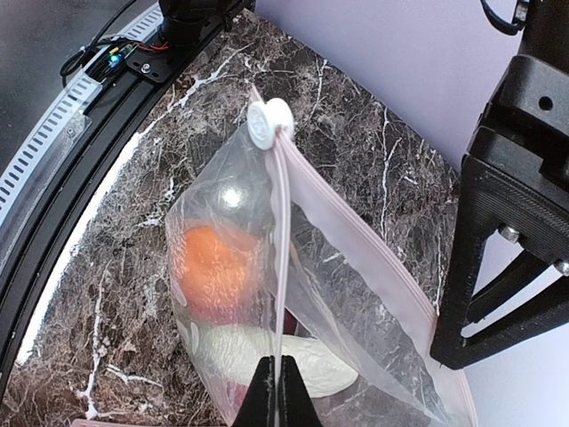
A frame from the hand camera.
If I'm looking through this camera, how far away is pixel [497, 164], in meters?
0.065 m or so.
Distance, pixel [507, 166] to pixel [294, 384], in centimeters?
It's about 8.1 cm.
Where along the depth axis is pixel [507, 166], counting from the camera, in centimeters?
Looks like 6.4 cm.
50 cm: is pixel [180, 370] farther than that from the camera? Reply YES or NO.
NO
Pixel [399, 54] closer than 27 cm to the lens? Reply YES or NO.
NO
